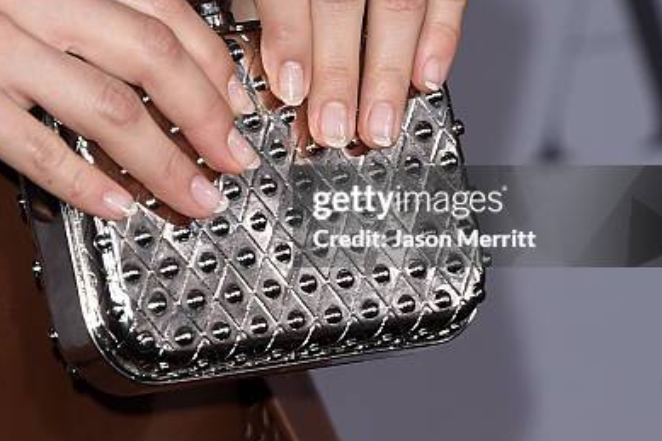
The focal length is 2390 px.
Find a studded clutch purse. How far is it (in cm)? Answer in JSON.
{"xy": [264, 254], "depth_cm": 72.9}
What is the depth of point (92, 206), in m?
0.710
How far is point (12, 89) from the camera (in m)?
0.702
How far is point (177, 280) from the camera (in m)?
0.720
